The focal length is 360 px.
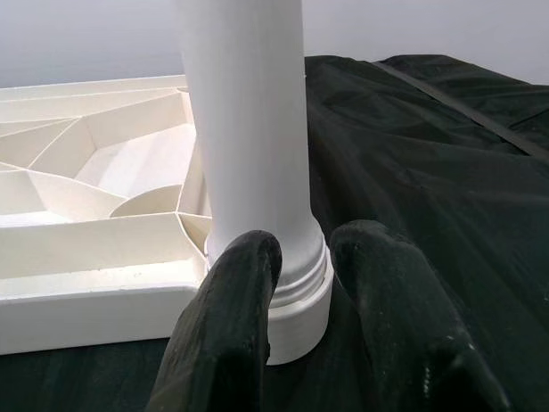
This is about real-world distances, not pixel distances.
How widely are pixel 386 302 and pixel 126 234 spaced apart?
139mm

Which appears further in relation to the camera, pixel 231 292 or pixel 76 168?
pixel 76 168

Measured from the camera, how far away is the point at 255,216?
0.116 m

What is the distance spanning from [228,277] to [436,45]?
0.561 metres

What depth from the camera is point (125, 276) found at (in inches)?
6.93

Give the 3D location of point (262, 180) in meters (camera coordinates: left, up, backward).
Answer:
(0.004, 0.008, -0.110)

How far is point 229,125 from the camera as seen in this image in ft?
0.332

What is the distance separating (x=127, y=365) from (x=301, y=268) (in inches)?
3.53

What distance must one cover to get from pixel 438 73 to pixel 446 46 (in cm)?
4.6

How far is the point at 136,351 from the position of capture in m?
0.156

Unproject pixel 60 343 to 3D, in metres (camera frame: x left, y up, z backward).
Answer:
(0.092, -0.059, -0.156)

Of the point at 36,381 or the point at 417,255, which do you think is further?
the point at 36,381

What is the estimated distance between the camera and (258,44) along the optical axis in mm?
92

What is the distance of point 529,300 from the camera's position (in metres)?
0.178

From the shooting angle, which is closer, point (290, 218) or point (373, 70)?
point (290, 218)

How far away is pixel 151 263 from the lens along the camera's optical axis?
0.592 feet

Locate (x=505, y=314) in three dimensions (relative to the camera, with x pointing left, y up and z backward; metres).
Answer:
(-0.111, -0.052, -0.171)

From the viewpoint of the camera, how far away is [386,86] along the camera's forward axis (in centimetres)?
46.0

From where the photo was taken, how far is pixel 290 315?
0.412 ft

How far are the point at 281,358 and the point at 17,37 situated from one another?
1.864 feet

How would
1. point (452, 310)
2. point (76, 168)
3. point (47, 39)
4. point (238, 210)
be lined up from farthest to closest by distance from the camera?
point (47, 39)
point (76, 168)
point (238, 210)
point (452, 310)

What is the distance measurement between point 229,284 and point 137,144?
29.3cm

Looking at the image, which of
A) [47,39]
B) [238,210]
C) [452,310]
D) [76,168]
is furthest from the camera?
[47,39]
